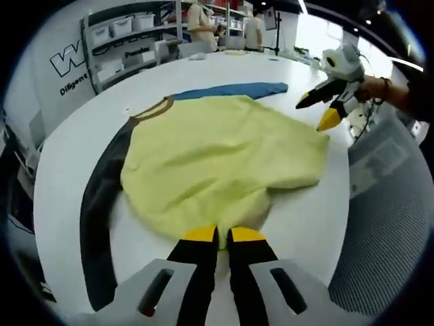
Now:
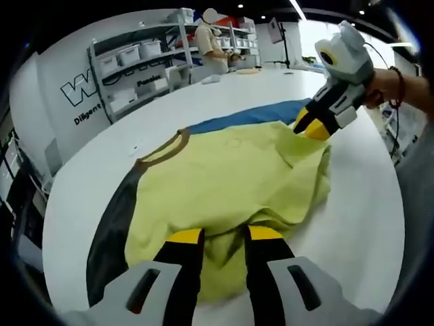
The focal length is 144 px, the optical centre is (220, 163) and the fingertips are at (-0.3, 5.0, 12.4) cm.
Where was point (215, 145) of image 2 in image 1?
[194, 108]
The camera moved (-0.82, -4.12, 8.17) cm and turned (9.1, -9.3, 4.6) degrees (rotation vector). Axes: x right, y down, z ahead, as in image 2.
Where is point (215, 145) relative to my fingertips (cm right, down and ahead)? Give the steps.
Match in image 1: (194, 108)
Lens distortion: too large to triangulate
Depth ≈ 26.8 cm
Right of the camera = (x − centre x) × depth ÷ focal length = (215 − 220) × 26.8 ÷ 144 = -0.9 cm
Down from the camera = (y − centre y) × depth ÷ focal length = (145 − 163) × 26.8 ÷ 144 = -3.4 cm
Offset = (right, down, depth) − fingertips = (-0.9, -3.4, 26.8) − (-0.3, 5.0, 12.4) = (-0.6, -8.4, 14.4) cm
Between the fingers? no
